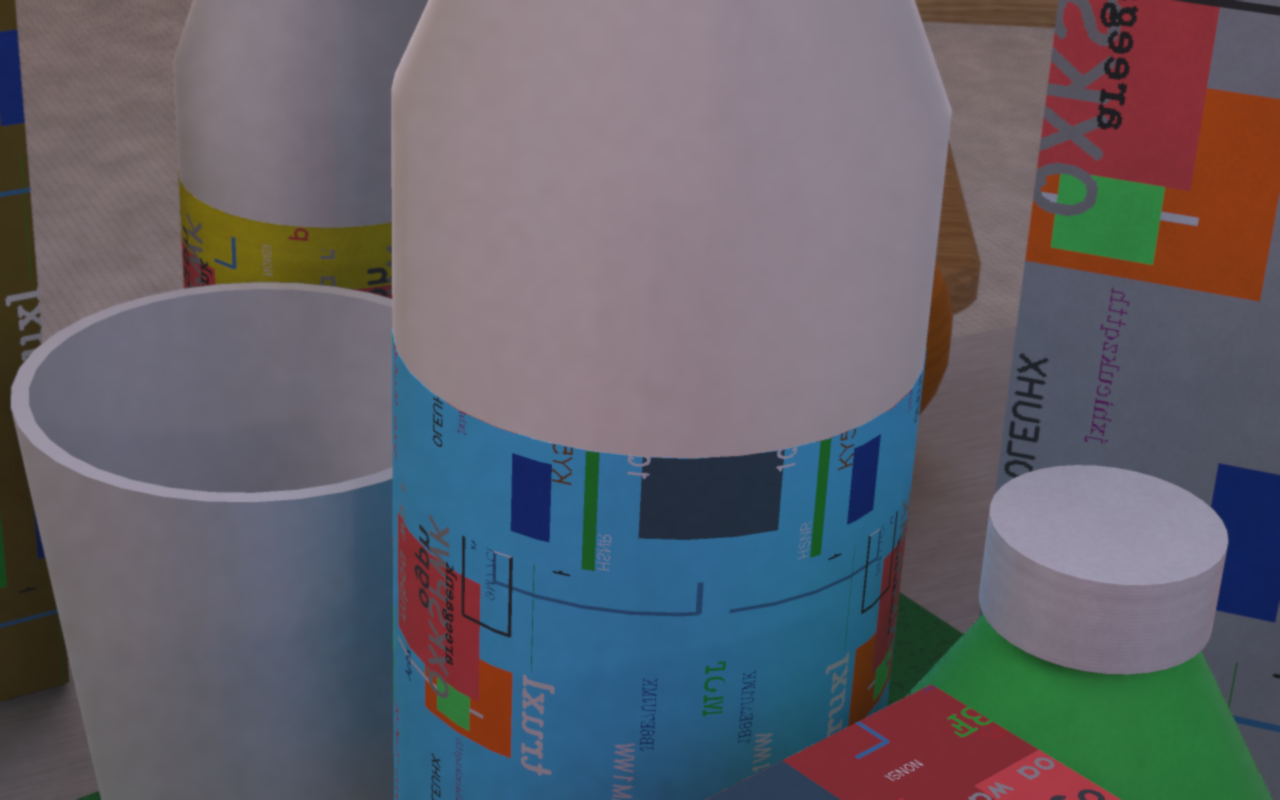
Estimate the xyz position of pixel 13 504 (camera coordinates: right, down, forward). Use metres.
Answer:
(-0.129, 0.021, 0.492)

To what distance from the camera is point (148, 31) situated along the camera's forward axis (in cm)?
310.1

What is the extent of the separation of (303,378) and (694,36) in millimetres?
188

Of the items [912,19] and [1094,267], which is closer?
[912,19]

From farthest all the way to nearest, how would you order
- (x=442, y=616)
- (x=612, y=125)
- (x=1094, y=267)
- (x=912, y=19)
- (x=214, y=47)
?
(x=214, y=47)
(x=1094, y=267)
(x=442, y=616)
(x=912, y=19)
(x=612, y=125)

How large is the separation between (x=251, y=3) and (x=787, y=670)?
0.185m

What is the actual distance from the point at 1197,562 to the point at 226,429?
22.3cm

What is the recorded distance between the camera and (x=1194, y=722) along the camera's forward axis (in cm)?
30.4

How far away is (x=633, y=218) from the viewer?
0.294 metres

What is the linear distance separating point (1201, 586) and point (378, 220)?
21.0 cm

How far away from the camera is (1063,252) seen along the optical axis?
399 mm

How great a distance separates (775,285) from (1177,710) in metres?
0.074

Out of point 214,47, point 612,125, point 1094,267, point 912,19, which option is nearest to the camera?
point 612,125

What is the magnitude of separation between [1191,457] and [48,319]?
80.66 inches

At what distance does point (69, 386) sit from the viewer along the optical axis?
1.423 ft

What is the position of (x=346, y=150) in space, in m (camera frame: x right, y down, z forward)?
(-0.055, -0.047, 0.450)

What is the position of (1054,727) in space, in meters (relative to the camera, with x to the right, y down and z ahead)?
(0.052, 0.041, 0.301)

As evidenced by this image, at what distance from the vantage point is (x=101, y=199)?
260.8 cm

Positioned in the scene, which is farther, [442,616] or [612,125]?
[442,616]

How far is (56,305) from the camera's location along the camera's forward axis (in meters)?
2.369

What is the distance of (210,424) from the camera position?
1.511 ft

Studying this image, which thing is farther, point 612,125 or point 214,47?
point 214,47

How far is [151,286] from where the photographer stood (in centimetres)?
241.8
